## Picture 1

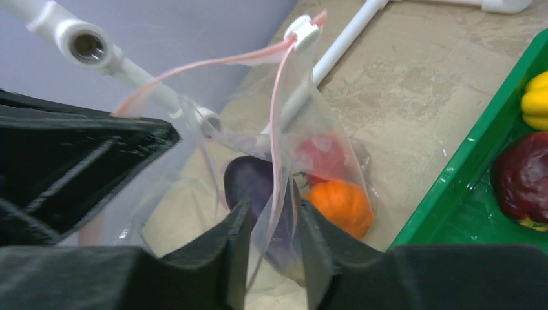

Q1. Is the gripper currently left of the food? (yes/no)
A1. yes

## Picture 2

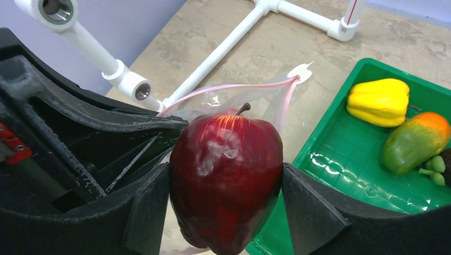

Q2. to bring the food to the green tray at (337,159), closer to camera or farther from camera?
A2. farther

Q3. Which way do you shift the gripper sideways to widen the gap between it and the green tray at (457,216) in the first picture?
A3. left

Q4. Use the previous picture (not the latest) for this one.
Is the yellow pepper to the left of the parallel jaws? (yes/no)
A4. no

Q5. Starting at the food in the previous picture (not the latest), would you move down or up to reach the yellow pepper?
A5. up

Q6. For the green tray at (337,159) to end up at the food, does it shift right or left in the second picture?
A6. left

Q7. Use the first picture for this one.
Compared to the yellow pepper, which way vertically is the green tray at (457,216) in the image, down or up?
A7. down

